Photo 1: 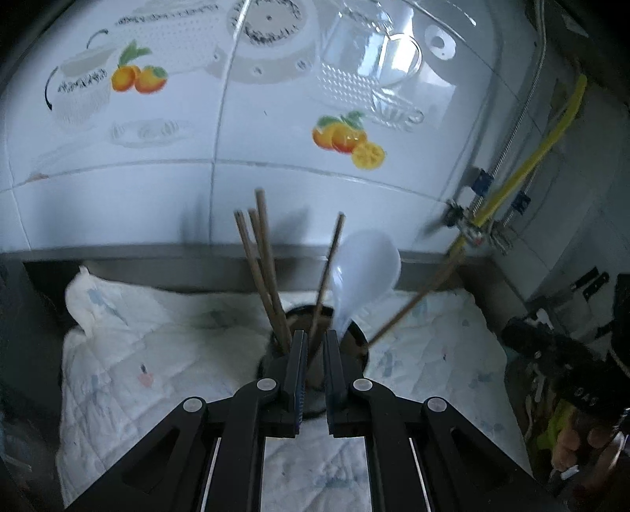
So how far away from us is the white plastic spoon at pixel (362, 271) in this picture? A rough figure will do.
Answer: Roughly 26 cm.
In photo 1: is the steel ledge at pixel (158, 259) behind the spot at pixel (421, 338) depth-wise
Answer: No.
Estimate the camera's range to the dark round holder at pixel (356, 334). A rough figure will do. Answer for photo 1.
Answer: Roughly 26 cm.
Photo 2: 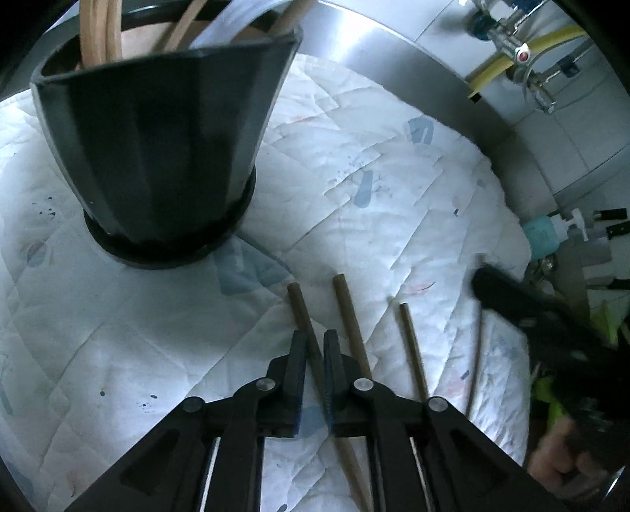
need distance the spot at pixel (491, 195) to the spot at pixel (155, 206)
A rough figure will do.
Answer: Roughly 41 cm.
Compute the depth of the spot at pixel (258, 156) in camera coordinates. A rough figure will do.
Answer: Roughly 16 cm.
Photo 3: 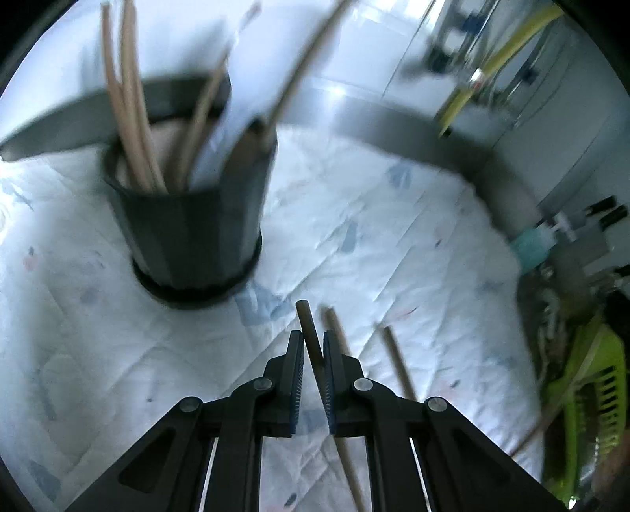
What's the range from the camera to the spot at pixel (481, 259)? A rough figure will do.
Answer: Roughly 30 cm.
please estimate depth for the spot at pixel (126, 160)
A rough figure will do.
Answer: Roughly 10 cm.
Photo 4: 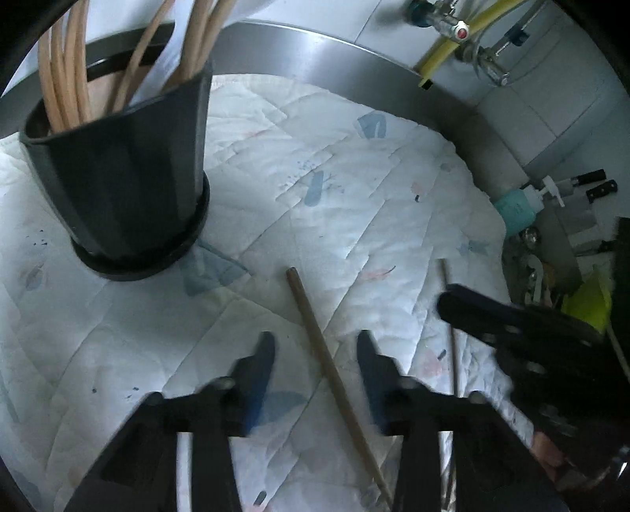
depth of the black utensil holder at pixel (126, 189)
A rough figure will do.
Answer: Roughly 7 cm.
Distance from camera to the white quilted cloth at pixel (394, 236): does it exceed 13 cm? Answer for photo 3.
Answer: Yes.
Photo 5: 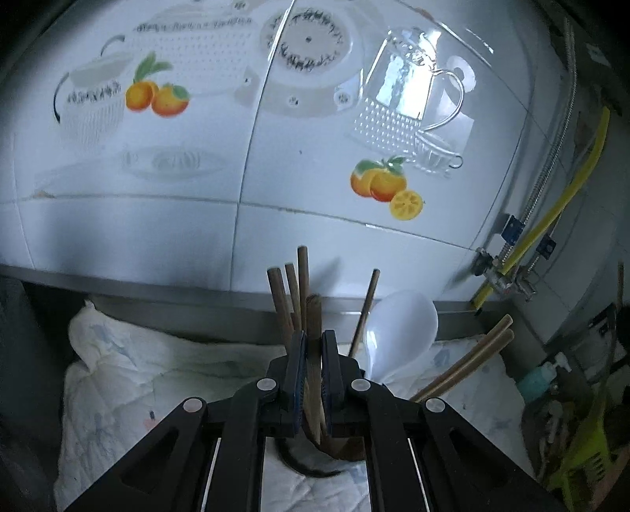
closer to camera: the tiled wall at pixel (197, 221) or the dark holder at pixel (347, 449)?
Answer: The dark holder.
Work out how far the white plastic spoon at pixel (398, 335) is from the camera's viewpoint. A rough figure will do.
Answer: Roughly 23 cm.
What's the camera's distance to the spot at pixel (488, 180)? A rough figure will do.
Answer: Roughly 25 cm.
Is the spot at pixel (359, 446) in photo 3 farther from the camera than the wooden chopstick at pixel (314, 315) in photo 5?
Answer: Yes.
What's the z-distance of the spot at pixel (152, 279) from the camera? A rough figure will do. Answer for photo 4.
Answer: Roughly 13 cm.
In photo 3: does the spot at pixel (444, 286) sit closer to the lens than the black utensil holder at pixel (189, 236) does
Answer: No.
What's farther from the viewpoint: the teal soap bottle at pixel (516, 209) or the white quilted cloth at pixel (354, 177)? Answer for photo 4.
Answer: The teal soap bottle.
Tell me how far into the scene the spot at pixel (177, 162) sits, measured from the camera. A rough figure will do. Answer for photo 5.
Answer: Roughly 17 cm.
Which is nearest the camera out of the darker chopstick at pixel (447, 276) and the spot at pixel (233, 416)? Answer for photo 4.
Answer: The spot at pixel (233, 416).
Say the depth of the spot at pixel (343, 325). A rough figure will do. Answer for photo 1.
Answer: Roughly 26 cm.
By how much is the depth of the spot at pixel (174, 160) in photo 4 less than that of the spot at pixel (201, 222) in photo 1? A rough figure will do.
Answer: 18 cm.
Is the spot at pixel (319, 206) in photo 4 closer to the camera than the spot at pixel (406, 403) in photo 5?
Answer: No.
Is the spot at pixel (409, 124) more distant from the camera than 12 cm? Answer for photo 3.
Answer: Yes.
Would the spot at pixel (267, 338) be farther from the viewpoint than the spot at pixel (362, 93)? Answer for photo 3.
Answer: No.
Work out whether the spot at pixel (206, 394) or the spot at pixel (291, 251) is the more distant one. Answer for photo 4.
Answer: The spot at pixel (291, 251).
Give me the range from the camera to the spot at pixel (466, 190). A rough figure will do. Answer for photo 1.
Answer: Roughly 34 cm.
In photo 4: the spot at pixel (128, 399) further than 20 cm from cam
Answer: No.
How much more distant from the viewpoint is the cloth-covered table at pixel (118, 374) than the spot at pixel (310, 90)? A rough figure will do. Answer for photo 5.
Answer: Roughly 6 cm.
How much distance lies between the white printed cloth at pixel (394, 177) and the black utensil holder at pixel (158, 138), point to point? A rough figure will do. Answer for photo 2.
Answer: Roughly 21 cm.
